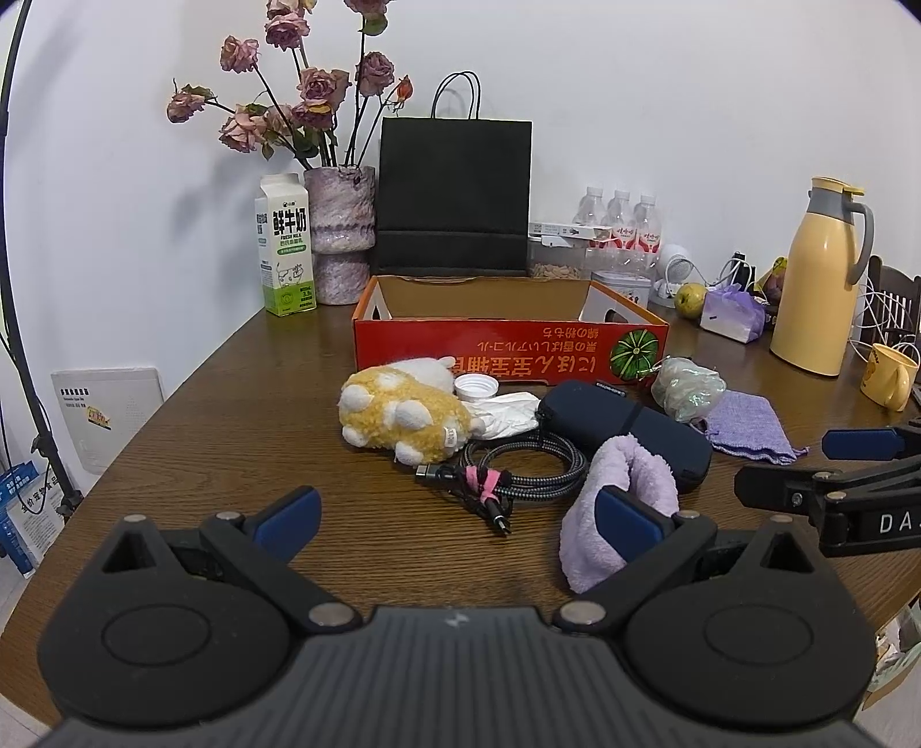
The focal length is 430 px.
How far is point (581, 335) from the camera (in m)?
0.410
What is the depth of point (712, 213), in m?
0.798
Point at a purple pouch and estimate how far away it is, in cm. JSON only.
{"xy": [734, 315], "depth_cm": 61.8}
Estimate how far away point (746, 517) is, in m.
0.245
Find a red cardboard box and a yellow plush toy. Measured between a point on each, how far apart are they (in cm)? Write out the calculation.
Red cardboard box: pixel (506, 328), depth ≈ 40.0 cm
Yellow plush toy: pixel (401, 406), depth ≈ 27.7 cm
Difference across the image ≈ 10.5 cm
Depth difference = 40.0 - 27.7 = 12.3 cm
Straight-line distance = √(difference across the image² + depth difference²) = √(10.5² + 12.3²) = 16.2 cm
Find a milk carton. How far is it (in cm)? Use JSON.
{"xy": [282, 224], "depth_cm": 59.9}
